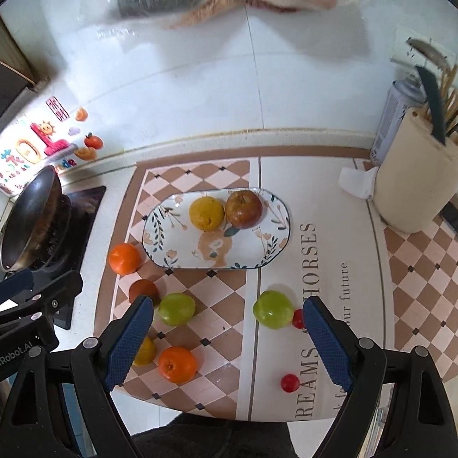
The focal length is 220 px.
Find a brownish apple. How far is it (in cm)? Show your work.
Location: (243, 209)
Endpoints: (244, 190), (244, 228)
Size in the image = 228 - 190 = 38 px
True size ≈ 6.5 cm
Depth = focal length × true size / size in the image = 220 × 6.5 / 38 = 37.6 cm
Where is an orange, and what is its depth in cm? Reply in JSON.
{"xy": [176, 361], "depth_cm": 28.7}
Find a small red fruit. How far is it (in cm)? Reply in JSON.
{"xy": [290, 382], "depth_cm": 26.3}
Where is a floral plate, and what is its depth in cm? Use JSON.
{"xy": [172, 242], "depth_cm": 41.2}
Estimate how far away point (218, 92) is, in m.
0.36
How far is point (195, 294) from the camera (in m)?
0.37
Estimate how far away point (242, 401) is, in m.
0.28
